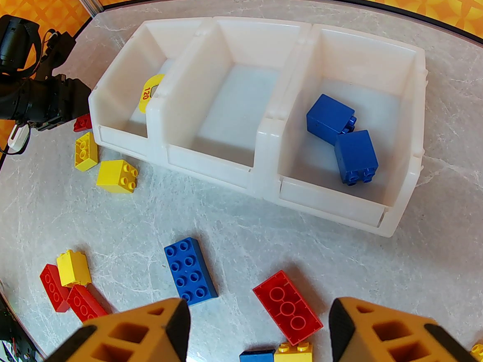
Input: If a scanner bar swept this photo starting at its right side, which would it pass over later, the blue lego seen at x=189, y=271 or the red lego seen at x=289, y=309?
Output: the blue lego
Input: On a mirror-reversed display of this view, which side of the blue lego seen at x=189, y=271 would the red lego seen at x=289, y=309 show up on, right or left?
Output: left
